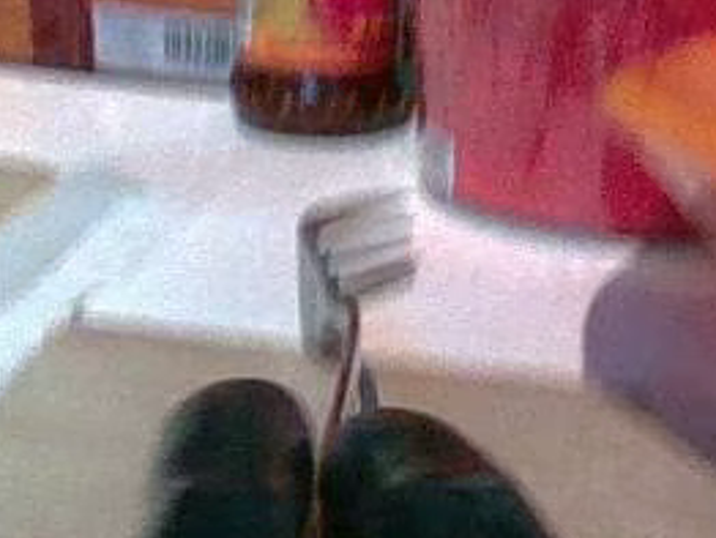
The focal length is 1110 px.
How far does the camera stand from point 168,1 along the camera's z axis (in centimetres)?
42.7

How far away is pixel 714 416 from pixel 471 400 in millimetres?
44

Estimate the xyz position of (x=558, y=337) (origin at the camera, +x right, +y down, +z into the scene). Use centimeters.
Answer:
(4.2, 1.5, 24.3)

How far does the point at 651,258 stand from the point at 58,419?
0.531 feet

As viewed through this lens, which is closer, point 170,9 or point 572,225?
point 572,225

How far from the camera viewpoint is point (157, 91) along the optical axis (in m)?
0.437

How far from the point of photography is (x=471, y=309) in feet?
0.837

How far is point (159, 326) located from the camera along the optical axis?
0.776 ft

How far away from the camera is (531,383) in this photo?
0.721ft

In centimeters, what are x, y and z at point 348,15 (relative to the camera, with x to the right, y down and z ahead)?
(-0.4, -8.0, 36.4)

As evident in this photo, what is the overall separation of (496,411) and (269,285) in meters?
0.075

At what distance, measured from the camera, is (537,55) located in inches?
11.09

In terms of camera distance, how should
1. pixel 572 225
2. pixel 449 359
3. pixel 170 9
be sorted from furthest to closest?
pixel 170 9
pixel 572 225
pixel 449 359

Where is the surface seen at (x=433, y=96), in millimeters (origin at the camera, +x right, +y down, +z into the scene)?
(20, -47, 316)

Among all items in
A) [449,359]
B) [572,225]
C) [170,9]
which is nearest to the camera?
[449,359]

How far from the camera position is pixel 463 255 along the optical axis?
11.30 inches

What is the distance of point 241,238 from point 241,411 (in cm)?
19.7

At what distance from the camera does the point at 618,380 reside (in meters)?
0.223

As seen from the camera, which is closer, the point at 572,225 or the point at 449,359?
the point at 449,359

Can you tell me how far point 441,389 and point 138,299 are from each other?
0.076 m

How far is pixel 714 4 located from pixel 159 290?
140 mm

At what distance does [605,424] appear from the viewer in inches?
8.06
